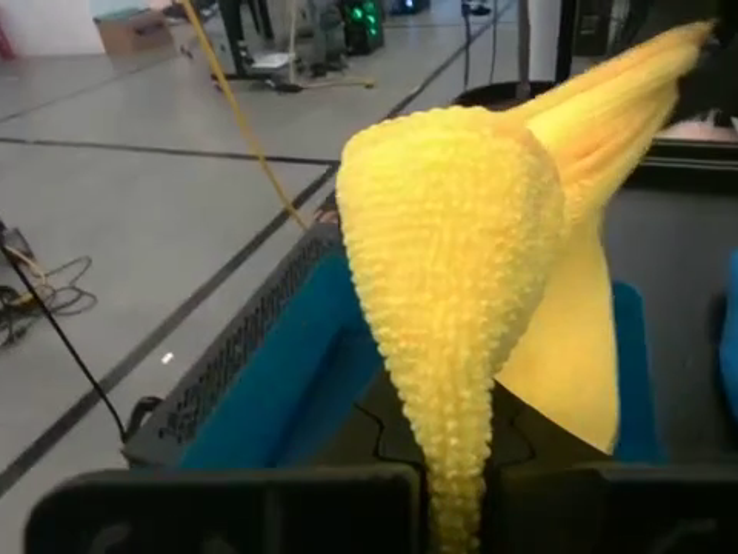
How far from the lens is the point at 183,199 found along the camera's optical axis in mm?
2851

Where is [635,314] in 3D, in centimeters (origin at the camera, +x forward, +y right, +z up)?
(25.6, 13.9, -2.0)

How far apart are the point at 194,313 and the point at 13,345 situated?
0.710 metres

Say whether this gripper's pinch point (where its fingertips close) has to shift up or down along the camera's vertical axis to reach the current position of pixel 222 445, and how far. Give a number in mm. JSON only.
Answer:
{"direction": "down", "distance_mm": 57}

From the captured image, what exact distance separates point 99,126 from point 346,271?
4.641 m

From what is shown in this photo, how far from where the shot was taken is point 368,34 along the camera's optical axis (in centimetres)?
504.9

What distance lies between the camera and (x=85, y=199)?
9.921ft

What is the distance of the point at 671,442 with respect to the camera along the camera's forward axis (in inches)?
10.00

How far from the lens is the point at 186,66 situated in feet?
17.450

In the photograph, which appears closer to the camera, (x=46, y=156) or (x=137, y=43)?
(x=46, y=156)

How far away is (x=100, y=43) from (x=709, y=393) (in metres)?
6.533

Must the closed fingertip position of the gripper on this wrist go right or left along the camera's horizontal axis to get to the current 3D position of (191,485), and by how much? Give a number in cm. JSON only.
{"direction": "left", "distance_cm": 2.5}

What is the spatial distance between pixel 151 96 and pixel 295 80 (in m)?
1.404

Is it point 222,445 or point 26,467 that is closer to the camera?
point 222,445

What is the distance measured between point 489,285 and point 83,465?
1.681 m

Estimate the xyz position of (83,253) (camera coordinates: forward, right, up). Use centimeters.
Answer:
(248.7, -141.5, 11.7)

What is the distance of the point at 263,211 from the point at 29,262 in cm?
115.4

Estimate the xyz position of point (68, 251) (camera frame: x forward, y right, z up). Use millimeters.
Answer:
(2522, -1512, 127)

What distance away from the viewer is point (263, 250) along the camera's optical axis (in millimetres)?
2285

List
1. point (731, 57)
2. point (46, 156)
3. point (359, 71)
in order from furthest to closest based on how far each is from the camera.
1. point (359, 71)
2. point (46, 156)
3. point (731, 57)

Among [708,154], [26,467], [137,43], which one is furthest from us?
[137,43]

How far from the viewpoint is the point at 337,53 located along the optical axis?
16.489 feet

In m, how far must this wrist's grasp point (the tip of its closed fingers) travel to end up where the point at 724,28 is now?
0.162

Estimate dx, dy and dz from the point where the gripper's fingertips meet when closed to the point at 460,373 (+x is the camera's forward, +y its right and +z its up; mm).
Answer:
(-34, 1, 6)

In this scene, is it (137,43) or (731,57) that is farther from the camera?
(137,43)

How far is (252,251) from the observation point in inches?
90.47

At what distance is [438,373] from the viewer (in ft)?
0.245
